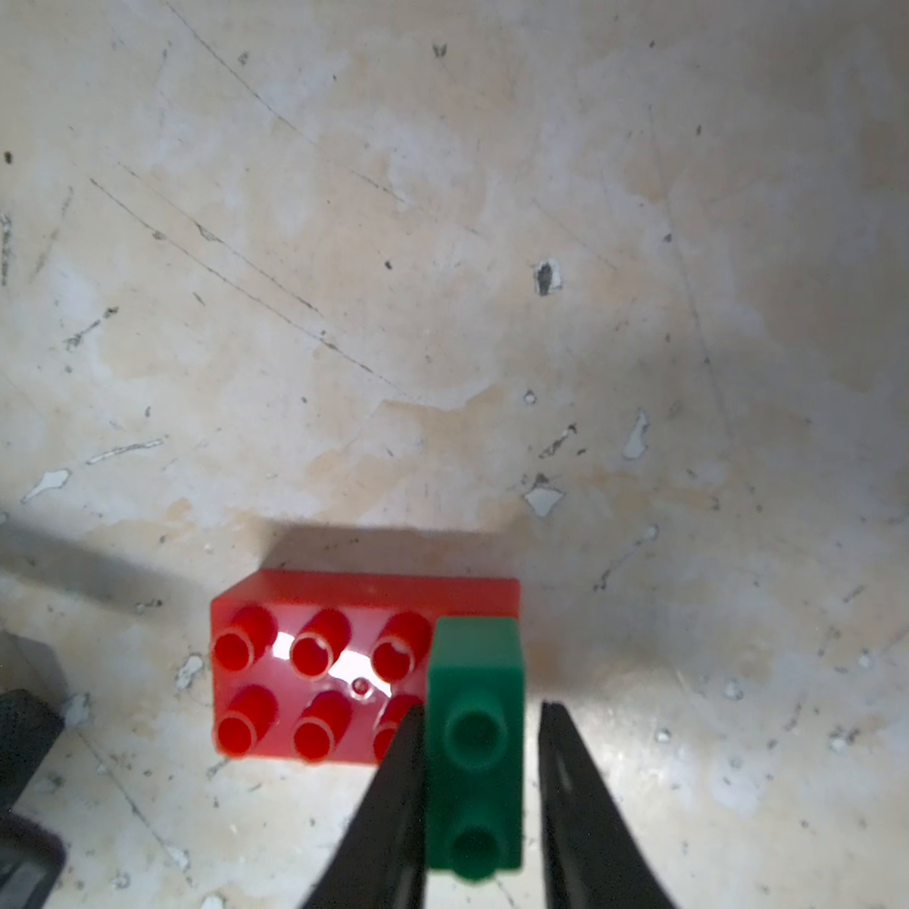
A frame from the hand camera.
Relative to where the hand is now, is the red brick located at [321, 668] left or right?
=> left
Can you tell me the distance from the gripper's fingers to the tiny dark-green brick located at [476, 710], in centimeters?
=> about 2.8 centimeters
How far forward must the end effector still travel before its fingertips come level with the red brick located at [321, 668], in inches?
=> about 0.3 inches
